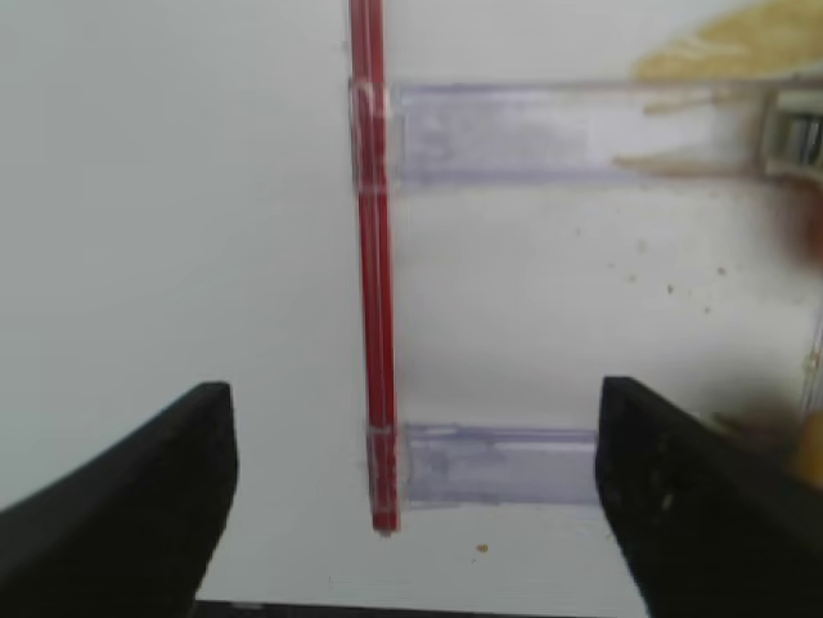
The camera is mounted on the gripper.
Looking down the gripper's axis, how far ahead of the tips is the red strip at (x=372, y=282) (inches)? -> 4.6 inches
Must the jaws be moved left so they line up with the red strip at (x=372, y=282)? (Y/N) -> Y
